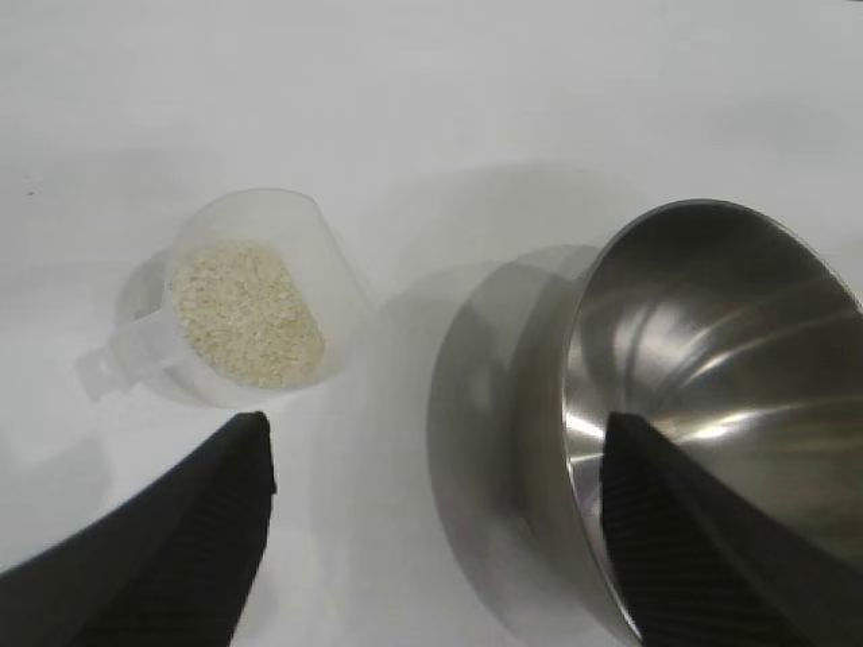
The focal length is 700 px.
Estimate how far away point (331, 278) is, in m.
0.277
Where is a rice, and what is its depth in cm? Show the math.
Location: (247, 320)
Endpoints: (209, 250), (281, 386)
Size in pixels = √((281 - 209)² + (386 - 250)²) = 154 px
True size ≈ 5.8 cm
Depth = focal length × true size / size in pixels = 700 × 5.8 / 154 = 26.4 cm
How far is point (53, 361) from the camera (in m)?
0.262
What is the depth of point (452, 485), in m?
0.324
